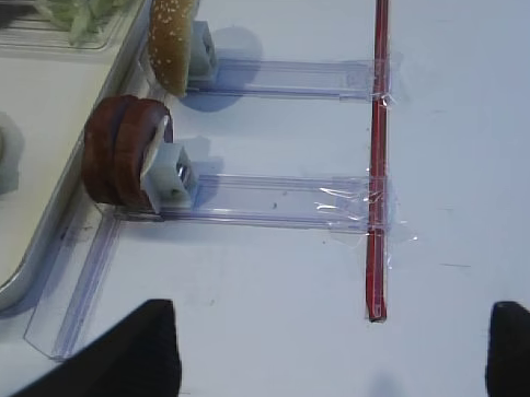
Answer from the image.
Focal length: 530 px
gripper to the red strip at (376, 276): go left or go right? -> Right.
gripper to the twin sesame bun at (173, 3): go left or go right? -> Left.
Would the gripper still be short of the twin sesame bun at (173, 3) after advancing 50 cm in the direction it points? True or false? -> False.
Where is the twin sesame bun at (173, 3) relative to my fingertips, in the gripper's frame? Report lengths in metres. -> 0.10 m to the left; 0.06 m up; 0.25 m forward.
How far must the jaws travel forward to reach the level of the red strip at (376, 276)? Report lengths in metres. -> ~0.17 m.
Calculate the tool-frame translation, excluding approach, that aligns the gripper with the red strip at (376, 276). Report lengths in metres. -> 0.03 m to the right; 0.09 m down.
